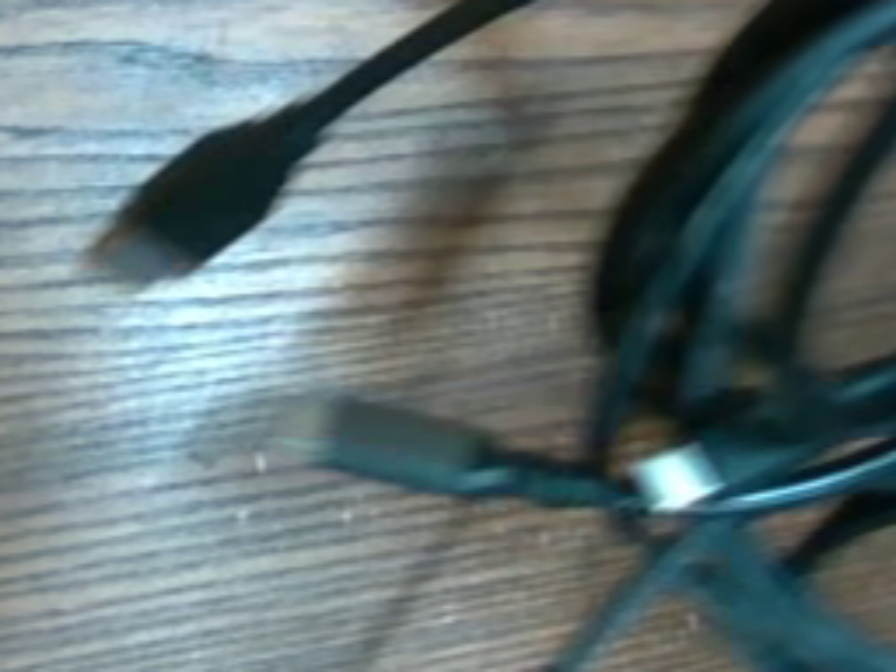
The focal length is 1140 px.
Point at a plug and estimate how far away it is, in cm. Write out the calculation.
Position in the image: (201, 204)
Edges: (111, 272), (304, 122)
Size in the image = sqrt((304 - 111)^2 + (272 - 122)^2) = 244 px
True size: about 4.6 cm
Distance = focal length * true size / size in the image = 1140 * 4.6 / 244 = 21.5 cm
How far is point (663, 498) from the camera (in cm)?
15.2
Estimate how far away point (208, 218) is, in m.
0.209
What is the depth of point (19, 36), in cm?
19.9
